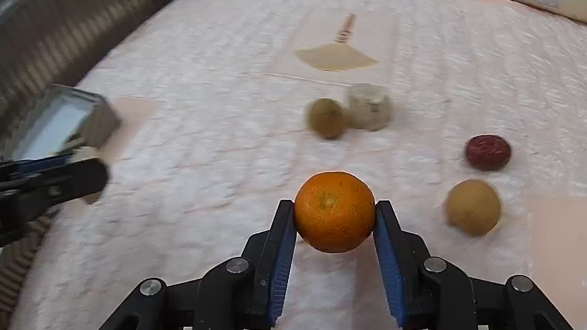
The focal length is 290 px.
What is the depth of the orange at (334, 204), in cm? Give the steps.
True size ≈ 3.2 cm
Opposite edges: (334, 171), (334, 252)
Size in pixels = 252 - 171 = 81 px
Depth = focal length * true size / size in pixels = 290 * 3.2 / 81 = 11.5 cm
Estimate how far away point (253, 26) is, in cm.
31.9
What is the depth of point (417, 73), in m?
0.217
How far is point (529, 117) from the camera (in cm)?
16.9
